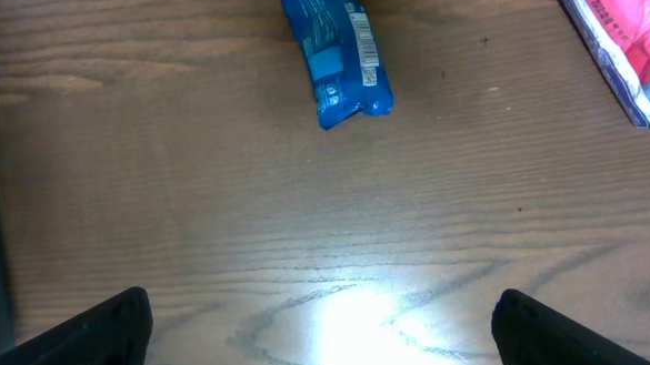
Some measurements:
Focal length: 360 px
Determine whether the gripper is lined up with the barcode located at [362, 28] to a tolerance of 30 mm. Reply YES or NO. NO
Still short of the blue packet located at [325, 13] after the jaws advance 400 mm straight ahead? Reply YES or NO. NO
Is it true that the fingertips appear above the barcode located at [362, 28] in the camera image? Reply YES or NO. NO
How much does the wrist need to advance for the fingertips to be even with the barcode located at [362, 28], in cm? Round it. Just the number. 18
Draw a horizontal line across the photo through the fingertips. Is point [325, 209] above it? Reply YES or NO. YES
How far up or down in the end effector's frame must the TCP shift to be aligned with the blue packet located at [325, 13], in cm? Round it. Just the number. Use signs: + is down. -7
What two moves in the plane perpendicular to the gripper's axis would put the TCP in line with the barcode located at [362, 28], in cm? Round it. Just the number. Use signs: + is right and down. [3, -6]
